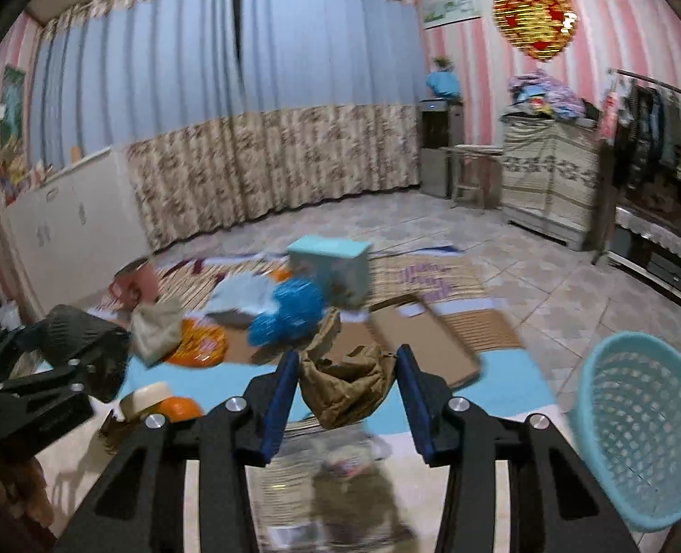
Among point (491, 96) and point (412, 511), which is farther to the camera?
point (491, 96)

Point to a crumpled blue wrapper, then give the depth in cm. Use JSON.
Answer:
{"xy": [290, 312], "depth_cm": 29.8}

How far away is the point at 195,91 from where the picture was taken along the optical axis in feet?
5.395

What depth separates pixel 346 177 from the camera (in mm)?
2655

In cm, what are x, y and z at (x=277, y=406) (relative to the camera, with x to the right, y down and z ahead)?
(-2.0, 4.0, 7.9)

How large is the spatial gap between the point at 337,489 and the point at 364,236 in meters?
1.749

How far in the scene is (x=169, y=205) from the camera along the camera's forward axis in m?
1.950

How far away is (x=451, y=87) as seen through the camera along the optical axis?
215.3 centimetres

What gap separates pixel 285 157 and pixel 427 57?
2009mm

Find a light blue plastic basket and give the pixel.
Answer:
(641,439)

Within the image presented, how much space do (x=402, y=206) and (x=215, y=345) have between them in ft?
7.775

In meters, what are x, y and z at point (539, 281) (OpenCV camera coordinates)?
(1.024, 0.024, 1.189)

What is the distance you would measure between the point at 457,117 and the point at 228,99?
211.2cm

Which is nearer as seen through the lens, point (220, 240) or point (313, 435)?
point (313, 435)

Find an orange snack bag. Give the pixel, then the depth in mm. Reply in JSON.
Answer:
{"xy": [199, 344], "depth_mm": 292}

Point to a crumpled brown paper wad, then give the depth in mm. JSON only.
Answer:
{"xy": [345, 389], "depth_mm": 109}

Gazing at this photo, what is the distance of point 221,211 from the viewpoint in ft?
7.223

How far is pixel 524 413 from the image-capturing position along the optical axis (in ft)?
0.615

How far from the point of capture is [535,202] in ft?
5.298

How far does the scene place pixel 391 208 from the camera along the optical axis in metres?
2.375

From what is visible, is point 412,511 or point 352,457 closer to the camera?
point 412,511
